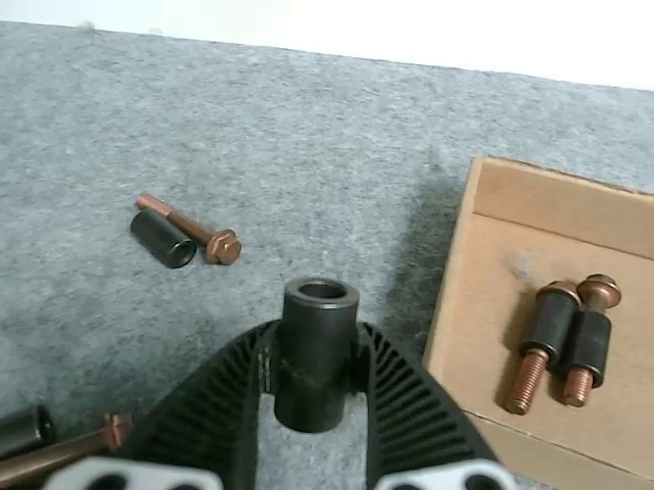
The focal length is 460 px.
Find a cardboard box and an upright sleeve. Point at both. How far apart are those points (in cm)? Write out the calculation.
Cardboard box: at (512, 190), depth ≈ 26.4 cm
Upright sleeve: at (318, 311), depth ≈ 11.4 cm
Gap across the image ≈ 11.5 cm
Depth gap = 26.4 - 11.4 = 15.0 cm
Distance = √(gap across the image² + depth gap²) = √(11.5² + 15.0²) = 18.9 cm
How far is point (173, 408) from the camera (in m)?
0.09
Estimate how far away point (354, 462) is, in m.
0.18
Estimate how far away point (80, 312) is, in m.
0.22
